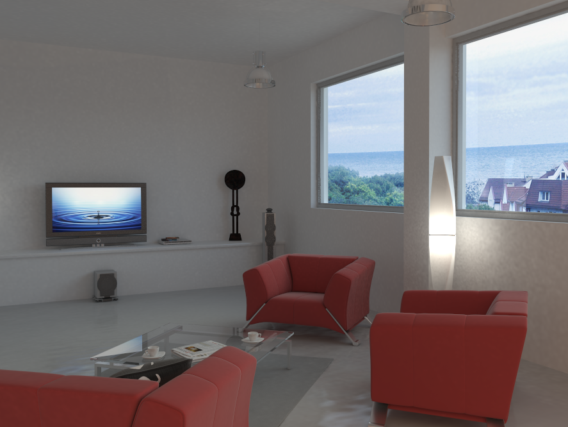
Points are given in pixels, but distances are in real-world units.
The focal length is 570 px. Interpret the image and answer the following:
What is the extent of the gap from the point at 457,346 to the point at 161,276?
5621 millimetres

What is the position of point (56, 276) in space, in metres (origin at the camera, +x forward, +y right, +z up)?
(7.61, -3.00, -0.83)

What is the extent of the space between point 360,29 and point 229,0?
1.78 meters

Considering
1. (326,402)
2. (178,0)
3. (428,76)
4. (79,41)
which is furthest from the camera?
(79,41)

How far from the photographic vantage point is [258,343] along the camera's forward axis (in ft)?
14.4

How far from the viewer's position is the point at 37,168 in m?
8.01

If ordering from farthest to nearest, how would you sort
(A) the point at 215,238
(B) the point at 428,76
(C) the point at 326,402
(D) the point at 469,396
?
(A) the point at 215,238, (B) the point at 428,76, (C) the point at 326,402, (D) the point at 469,396

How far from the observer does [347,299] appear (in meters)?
5.36

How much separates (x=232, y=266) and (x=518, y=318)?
5844mm

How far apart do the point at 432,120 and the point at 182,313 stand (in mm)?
3623

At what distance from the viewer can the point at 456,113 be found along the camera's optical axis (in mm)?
5689

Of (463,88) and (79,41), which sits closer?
(463,88)

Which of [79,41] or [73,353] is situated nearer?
[73,353]

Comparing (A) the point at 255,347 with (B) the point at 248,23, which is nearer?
(A) the point at 255,347

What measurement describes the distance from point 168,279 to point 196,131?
7.80ft

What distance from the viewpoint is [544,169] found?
4.79 m

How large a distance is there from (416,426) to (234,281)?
17.8 ft

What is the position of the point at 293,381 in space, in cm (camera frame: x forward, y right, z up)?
(439, 7, -128)

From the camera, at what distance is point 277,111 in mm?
9163

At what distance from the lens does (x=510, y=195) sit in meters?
5.13

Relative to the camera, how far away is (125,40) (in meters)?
7.77

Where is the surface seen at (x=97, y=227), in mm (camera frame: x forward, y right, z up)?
(8158, -2644, -203)

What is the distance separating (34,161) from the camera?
26.2ft
